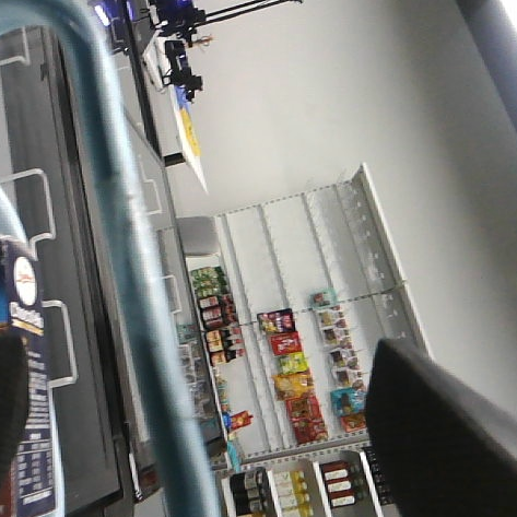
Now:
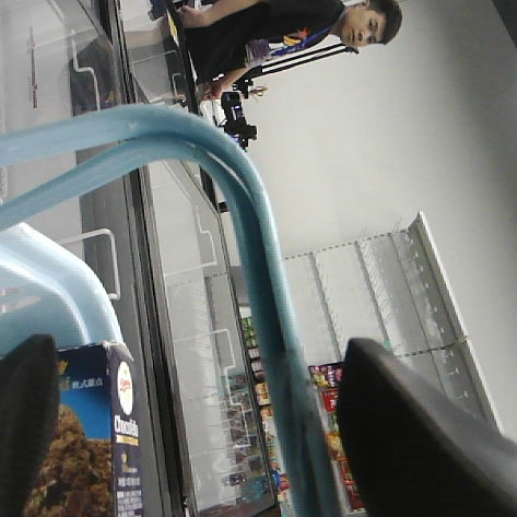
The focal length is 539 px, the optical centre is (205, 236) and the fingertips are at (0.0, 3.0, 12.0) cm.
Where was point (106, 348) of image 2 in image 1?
[0, 240]
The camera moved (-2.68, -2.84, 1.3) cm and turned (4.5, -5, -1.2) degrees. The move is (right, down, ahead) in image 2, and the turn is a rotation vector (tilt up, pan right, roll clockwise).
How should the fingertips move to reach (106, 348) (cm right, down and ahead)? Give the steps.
Match in image 1: (0, 240)
Lens distortion: small
Corrected for the turn = (0, 240) rotated by (-4.5, 5, 1.2) degrees = (51, 278)
Parallax in y = 278 − 348 = -70 px
Pixels from centre = 278 − 236 = 42 px
Depth = (focal length × move down − pixels from centre × move ahead) ÷ parallax = (539 × (-2.84) − 42 × 1.3) ÷ (-70) = (-1530.76 − 54.6) ÷ (-70) = -1585.36 ÷ (-70) = 22.6 cm
Right of the camera = (x − centre x) × depth ÷ focal length = (106 − 205) × 22.6 ÷ 539 = -4.2 cm
Down from the camera = (y − centre y) × depth ÷ focal length = (348 − 236) × 22.6 ÷ 539 = 4.7 cm
From the fingertips = (right, down, depth) − fingertips = (-4.2, 4.7, 22.6) − (0.0, 3.0, 12.0) = (-4.2, 1.7, 10.6) cm
Would the fingertips close on that exact spot? no
